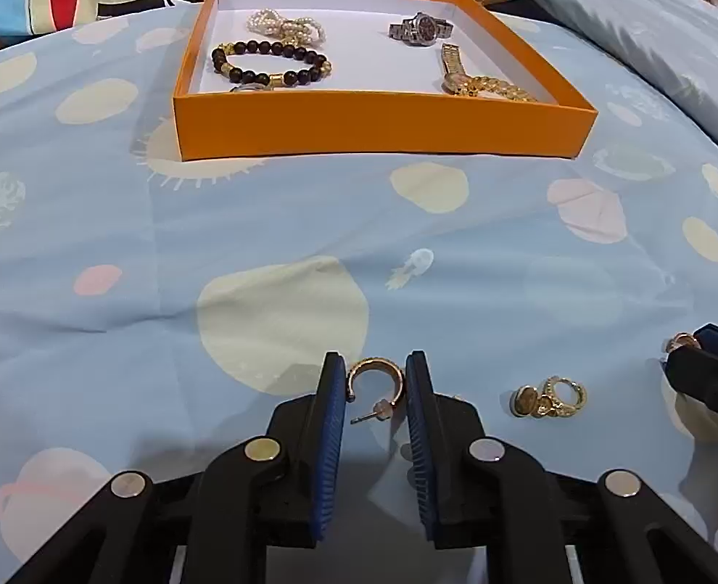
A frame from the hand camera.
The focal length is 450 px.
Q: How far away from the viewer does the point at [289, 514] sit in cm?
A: 7
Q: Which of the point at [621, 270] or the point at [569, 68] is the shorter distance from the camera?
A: point at [621, 270]
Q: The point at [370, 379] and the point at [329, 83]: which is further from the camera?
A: point at [329, 83]
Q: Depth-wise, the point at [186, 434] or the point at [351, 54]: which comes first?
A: point at [186, 434]
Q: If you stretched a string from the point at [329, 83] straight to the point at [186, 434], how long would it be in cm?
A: 20
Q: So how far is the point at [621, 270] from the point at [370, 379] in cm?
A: 12
